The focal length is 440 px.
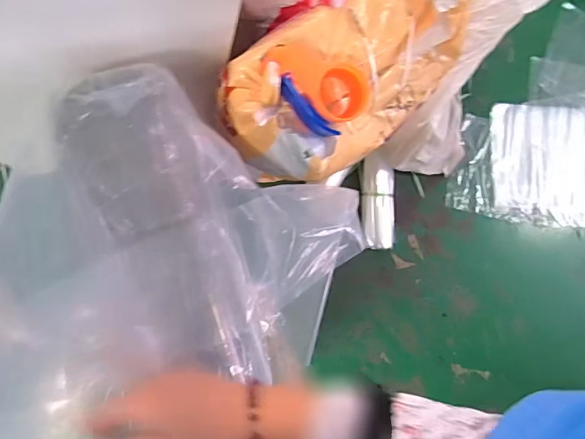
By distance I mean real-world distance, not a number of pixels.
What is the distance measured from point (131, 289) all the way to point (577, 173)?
161.5 cm

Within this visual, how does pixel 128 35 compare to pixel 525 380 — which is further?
pixel 525 380

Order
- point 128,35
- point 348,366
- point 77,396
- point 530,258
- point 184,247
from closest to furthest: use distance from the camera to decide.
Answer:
point 77,396, point 184,247, point 128,35, point 348,366, point 530,258

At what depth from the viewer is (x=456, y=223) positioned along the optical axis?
145.4 centimetres

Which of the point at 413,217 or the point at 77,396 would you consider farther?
the point at 413,217

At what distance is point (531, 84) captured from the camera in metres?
1.612

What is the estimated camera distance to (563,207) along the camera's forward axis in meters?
1.589

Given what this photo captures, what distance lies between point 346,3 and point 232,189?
1.069 ft

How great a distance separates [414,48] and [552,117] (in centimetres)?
110.6

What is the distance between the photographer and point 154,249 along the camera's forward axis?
1.695 feet

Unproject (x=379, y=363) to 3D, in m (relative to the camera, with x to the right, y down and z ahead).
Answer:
(0.263, 0.446, 1.388)

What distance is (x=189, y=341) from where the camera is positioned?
19.87 inches

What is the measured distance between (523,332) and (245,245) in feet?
4.008

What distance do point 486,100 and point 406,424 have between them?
1.646 metres

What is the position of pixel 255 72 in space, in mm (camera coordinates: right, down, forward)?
(-57, -212, 654)

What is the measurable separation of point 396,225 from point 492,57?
751 mm

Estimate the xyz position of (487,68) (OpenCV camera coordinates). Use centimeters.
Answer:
(68.2, -53.3, 168.4)

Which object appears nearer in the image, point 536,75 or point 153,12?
point 153,12

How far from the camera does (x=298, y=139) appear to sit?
0.662m

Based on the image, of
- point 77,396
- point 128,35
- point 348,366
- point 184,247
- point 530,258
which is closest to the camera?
point 77,396

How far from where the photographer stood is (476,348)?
57.27 inches

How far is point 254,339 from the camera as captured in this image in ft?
1.877

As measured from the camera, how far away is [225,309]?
55.4 centimetres
